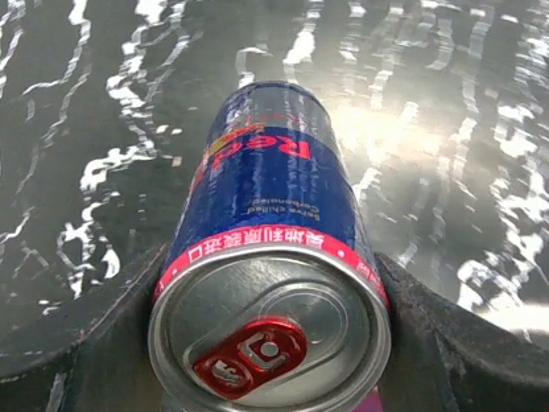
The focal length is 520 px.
Query: So is the spot at 243,316 further from the camera than 30 cm, would you say?
Result: nope
Query: does the spot at 194,161 sit further than 20 cm away from the lens
Result: yep
Query: Let me know the depth of the spot at 506,31. A rough figure will do.
Result: about 41 cm
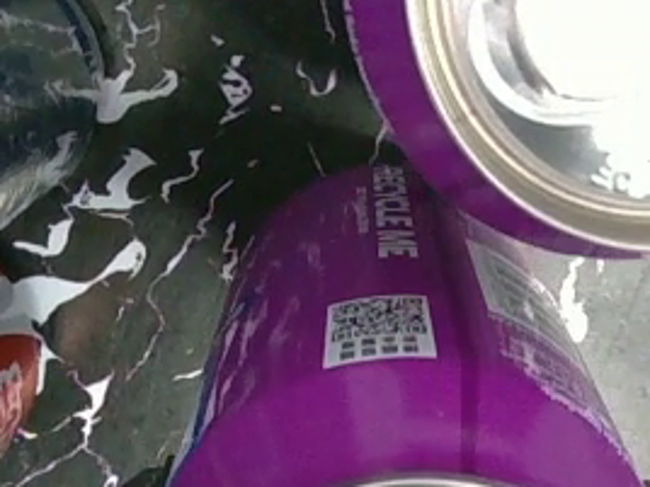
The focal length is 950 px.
Query: So is the spot at 476,354 further from the camera than 9.2 cm, would you say?
Result: yep
Query: does the spot at 398,463 sit further than 20 cm away from the lens
Result: nope
Query: Let me know the depth of the spot at 486,463. A rough figure will do.
Result: about 10 cm
